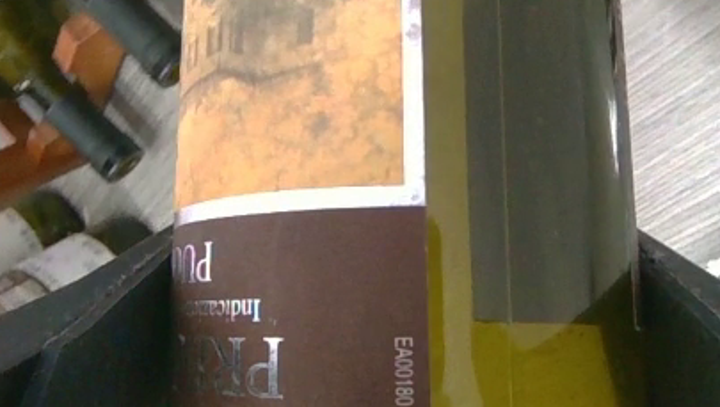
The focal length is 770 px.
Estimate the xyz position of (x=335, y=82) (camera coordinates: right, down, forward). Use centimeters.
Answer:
(-0.3, -1.5, 9.6)

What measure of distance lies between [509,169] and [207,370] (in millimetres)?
46

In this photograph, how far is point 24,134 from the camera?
518 mm

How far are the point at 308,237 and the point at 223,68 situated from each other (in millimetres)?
28

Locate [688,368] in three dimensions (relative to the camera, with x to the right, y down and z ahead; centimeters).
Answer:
(4.1, 2.1, 9.5)

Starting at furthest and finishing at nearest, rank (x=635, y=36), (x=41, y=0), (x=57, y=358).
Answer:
(x=41, y=0)
(x=635, y=36)
(x=57, y=358)

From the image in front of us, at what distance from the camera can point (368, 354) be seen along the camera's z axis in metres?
0.091

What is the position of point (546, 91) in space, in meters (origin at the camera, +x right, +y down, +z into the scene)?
(0.024, -0.015, 0.098)

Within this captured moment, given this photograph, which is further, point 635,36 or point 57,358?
point 635,36

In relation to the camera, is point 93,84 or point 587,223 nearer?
point 587,223

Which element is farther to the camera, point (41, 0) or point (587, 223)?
point (41, 0)

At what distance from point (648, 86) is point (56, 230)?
1.455ft

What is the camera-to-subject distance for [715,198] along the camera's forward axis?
0.967 ft

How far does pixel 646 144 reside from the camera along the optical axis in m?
0.303

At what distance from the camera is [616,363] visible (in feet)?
0.331

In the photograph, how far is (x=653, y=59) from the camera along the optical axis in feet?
0.935

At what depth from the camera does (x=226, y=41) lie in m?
0.104

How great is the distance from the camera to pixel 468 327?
9.1cm

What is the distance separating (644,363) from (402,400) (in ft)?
0.135

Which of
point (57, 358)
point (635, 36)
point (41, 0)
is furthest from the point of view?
point (41, 0)

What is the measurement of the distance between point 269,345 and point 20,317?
0.031 m

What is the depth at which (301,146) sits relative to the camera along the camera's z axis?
9.6 centimetres
